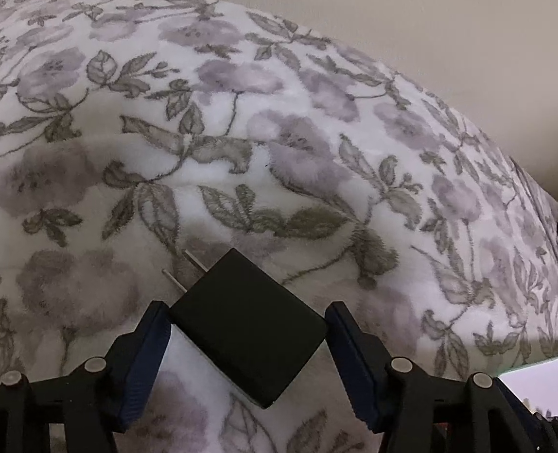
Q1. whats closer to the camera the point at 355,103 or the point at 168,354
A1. point at 168,354

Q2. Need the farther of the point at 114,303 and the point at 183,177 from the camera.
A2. point at 183,177

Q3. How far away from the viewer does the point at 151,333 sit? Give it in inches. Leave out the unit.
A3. 3.6

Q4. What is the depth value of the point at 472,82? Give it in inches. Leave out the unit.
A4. 11.8

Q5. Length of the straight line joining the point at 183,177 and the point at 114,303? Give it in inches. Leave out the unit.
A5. 3.0

